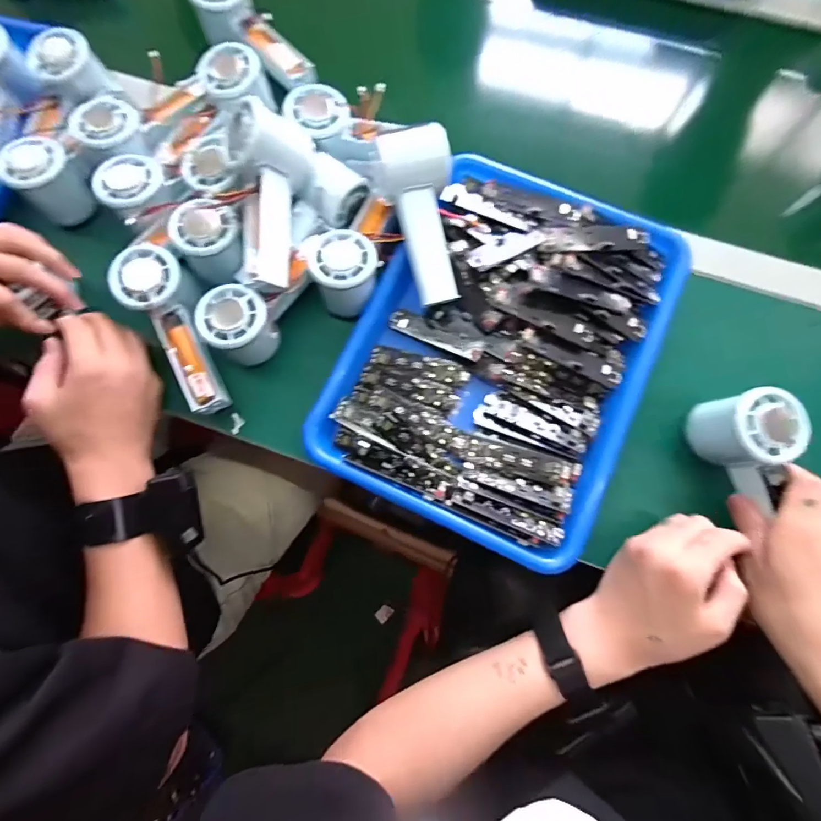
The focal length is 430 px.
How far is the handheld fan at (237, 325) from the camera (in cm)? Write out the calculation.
Edge pixels: (194, 325), (276, 325)
Real size ≈ 7.4 cm
Size in pixels = 276 - 194 = 82 px
Depth = focal length · real size / size in pixels = 430 · 7.4 / 82 = 38.8 cm
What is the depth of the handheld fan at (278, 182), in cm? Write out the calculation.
Edge pixels: (256, 96), (280, 290)
Real size ≈ 16.7 cm
Size in pixels = √((280 - 256)² + (290 - 96)²) = 195 px
Depth = focal length · real size / size in pixels = 430 · 16.7 / 195 = 36.8 cm
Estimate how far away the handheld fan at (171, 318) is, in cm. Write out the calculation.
Edge pixels: (124, 249), (231, 406)
Real size ≈ 16.9 cm
Size in pixels = √((231 - 124)² + (406 - 249)²) = 190 px
Depth = focal length · real size / size in pixels = 430 · 16.9 / 190 = 38.2 cm
